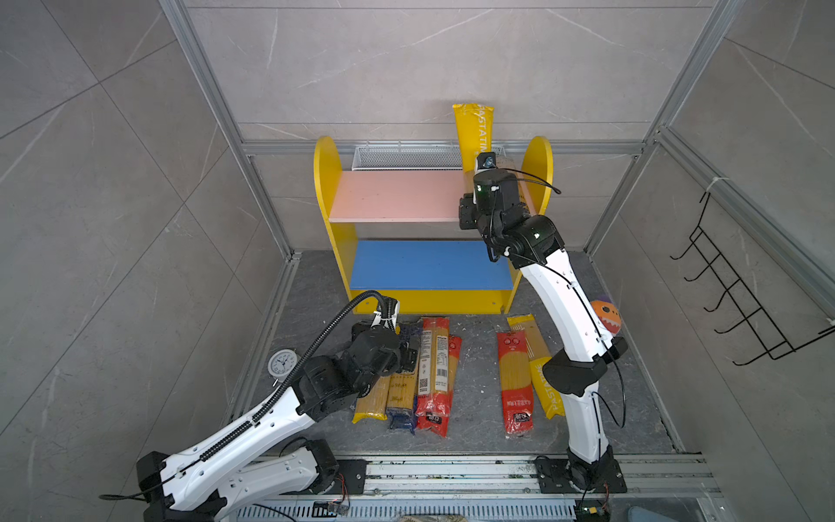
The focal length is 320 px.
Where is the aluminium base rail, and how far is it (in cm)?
(511, 489), 74.6 cm
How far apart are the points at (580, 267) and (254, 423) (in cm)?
114.6
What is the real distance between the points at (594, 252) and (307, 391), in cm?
118.8
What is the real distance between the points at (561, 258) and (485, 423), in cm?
53.6
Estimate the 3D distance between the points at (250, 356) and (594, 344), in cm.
97.9
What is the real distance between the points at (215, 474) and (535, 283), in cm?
52.2
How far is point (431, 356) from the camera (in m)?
0.89
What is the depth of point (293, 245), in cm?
125.6
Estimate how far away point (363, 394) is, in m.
0.53
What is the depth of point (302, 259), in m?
1.23
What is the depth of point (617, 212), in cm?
110.6
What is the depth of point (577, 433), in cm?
62.7
